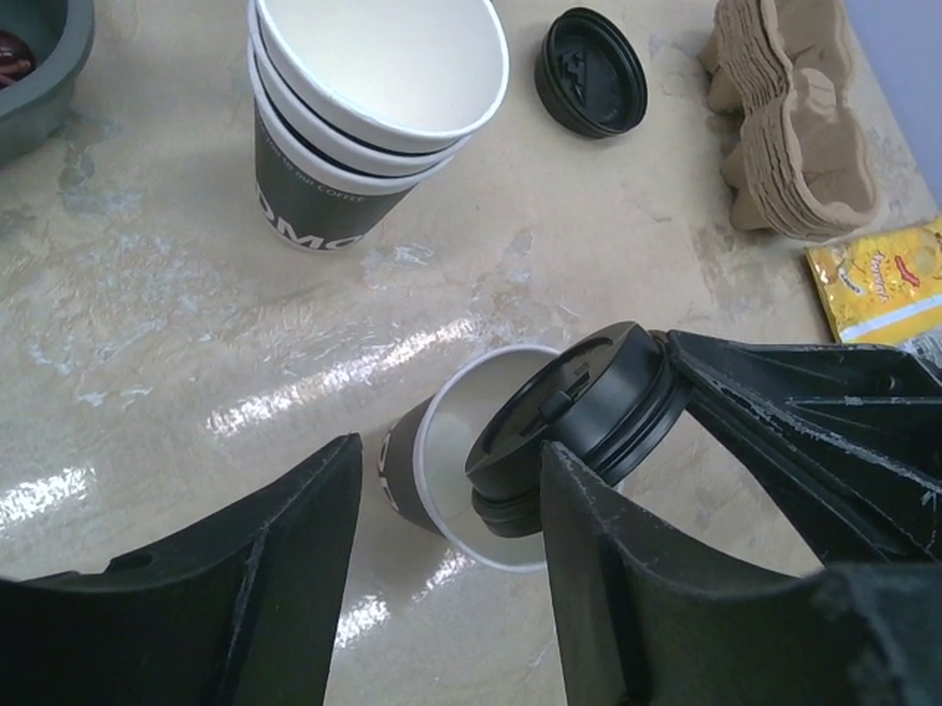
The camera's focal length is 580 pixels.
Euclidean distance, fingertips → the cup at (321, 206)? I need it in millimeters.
145 millimeters

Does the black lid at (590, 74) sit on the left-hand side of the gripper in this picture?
Nope

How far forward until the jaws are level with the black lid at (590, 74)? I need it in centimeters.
35.3 centimeters

